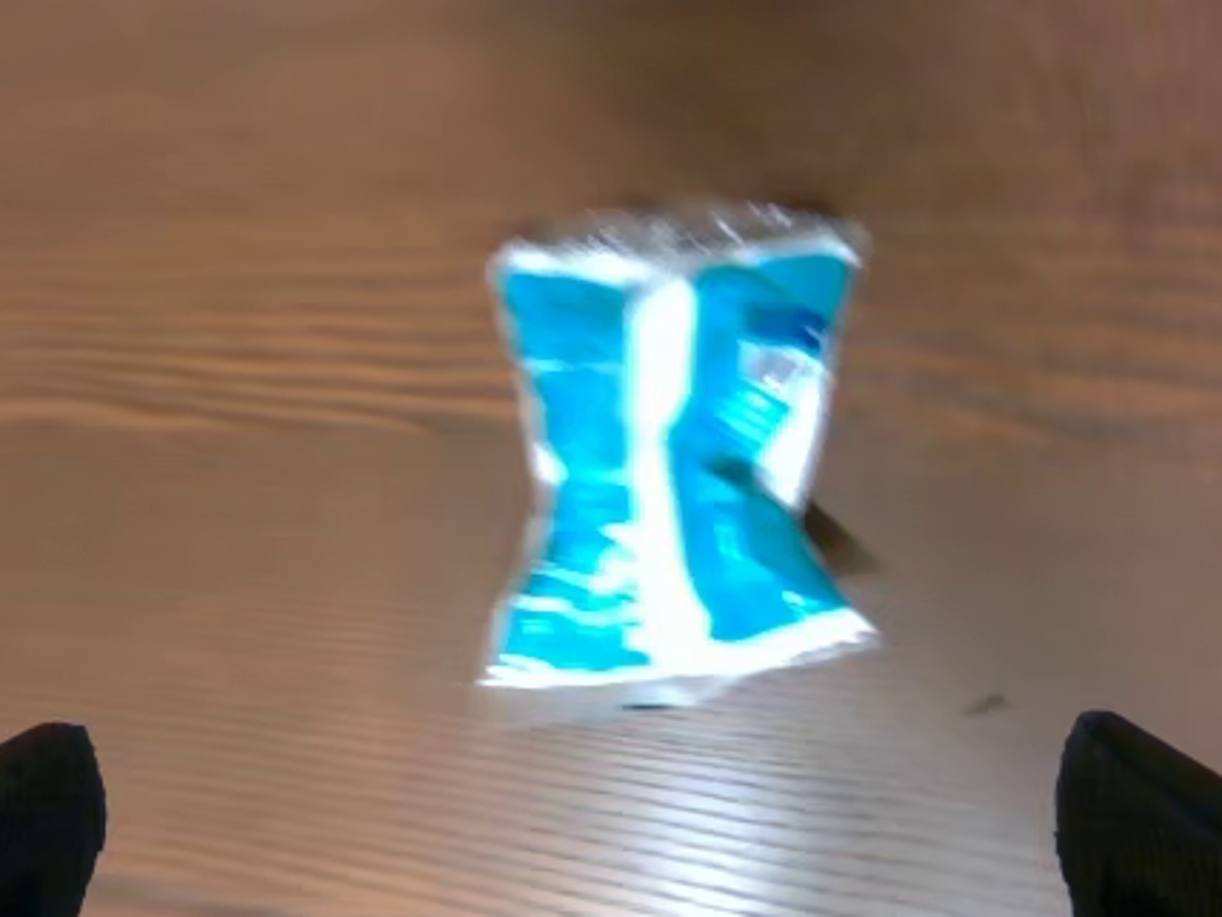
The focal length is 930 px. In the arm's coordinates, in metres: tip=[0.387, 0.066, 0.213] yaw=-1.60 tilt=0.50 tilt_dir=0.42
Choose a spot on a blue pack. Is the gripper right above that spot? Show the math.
Blue pack: pixel (675, 309)
Spot straight below the gripper: (677, 558)
Gap right in the picture ≈ -0.002 m
Gap up in the picture ≈ 0.076 m
Picture right, in the arm's axes = (cos(yaw), sin(yaw)) = (cos(-1.60), sin(-1.60)) = (-0.029, -1.000)
Picture up, in the arm's axes = (-sin(yaw), cos(yaw)) = (1.000, -0.029)
Move = gap right · picture right + gap up · picture up = -0.002 · (-0.029, -1.000) + 0.076 · (1.000, -0.029) = (0.076, 0.000) m
Goal = tip + move = (0.387, 0.066) + (0.076, 0.000) = (0.463, 0.066) m
Length of the move = √(0.076² + 0.000²) = 0.076 m
Lined up (within 0.02 m)? 0.076 ≥ 0.02, so no
